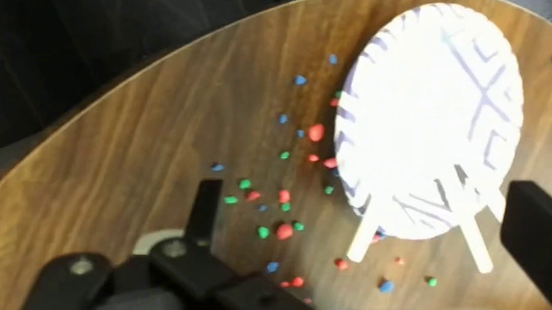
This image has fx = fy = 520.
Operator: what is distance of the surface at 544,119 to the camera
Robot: approximately 43.0 cm
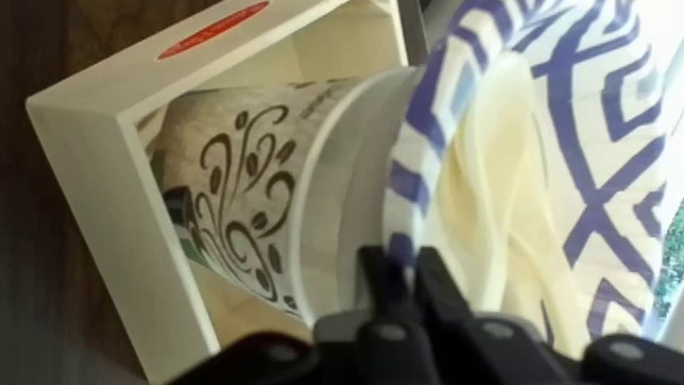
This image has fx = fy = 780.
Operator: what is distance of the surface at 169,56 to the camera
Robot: approximately 27.1 cm
